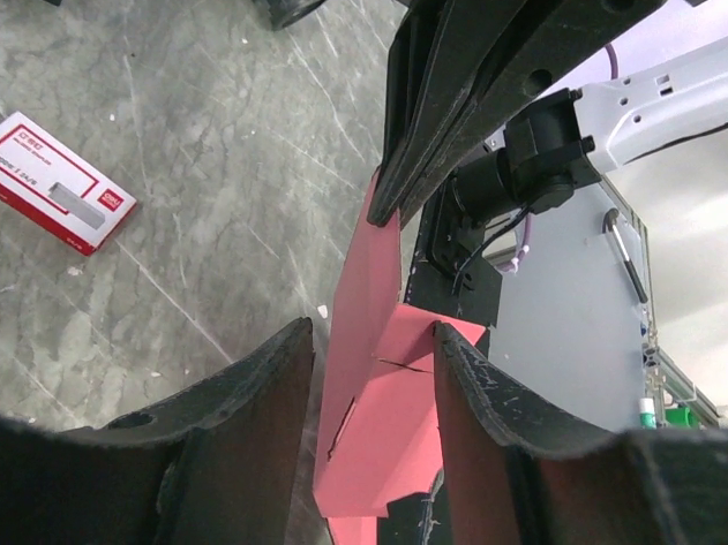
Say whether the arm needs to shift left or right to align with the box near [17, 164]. left
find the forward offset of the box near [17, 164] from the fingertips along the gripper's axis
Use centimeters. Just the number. 11.0
